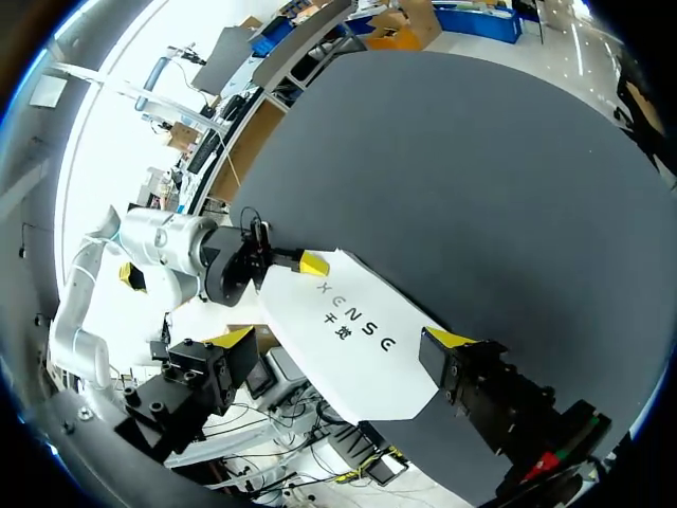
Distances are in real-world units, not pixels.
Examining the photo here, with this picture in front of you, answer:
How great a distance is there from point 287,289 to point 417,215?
0.686ft

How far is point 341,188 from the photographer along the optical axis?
0.40 meters

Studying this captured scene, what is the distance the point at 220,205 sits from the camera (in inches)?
88.75

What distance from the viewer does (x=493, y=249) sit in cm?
23.8

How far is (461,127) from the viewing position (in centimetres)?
28.5

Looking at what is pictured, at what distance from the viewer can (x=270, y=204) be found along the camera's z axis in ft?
1.71

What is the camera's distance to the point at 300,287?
27.2 centimetres

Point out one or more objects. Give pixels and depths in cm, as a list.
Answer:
- table [444, 159]: 29.7 cm

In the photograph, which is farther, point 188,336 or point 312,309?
point 188,336

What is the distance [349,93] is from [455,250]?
462 millimetres

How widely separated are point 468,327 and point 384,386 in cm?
13.3

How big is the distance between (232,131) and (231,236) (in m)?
1.12

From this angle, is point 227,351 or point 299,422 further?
point 299,422

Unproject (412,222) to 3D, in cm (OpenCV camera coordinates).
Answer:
(10.4, -4.6, 31.3)

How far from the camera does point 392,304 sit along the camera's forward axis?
0.26 metres

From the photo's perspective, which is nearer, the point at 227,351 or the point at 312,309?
the point at 227,351

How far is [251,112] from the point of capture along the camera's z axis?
1.03 metres

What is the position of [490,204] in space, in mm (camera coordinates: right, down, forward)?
(203, -68, 249)
